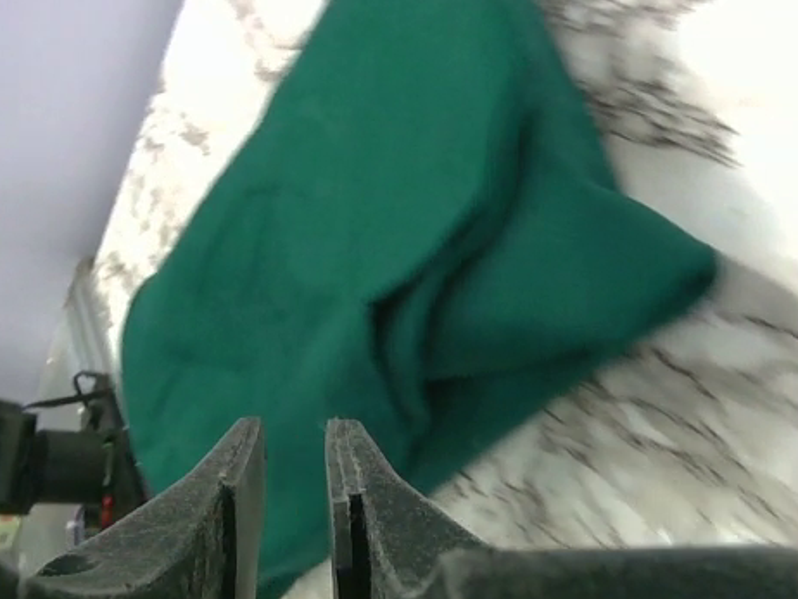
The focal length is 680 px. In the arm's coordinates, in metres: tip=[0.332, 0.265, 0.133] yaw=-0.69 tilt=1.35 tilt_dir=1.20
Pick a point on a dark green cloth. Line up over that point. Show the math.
Dark green cloth: at (417, 256)
Where the gripper would land: (609, 465)
Error right in the picture ~ -0.002 m
Error up in the picture ~ 0.054 m
Picture right, in the arm's axes = (cos(yaw), sin(yaw)) = (cos(-0.69), sin(-0.69)) = (0.771, -0.637)
Picture up, in the arm's axes = (-sin(yaw), cos(yaw)) = (0.637, 0.771)
Move = error right * picture right + error up * picture up = -0.002 * (0.771, -0.637) + 0.054 * (0.637, 0.771) = (0.033, 0.043) m
New position = tip + move = (0.332, 0.265) + (0.033, 0.043) = (0.365, 0.308) m
Distance to move = sqrt(0.033**2 + 0.043**2) = 0.054 m
Lined up already (within 0.02 m)? 0.054 >= 0.02, so no
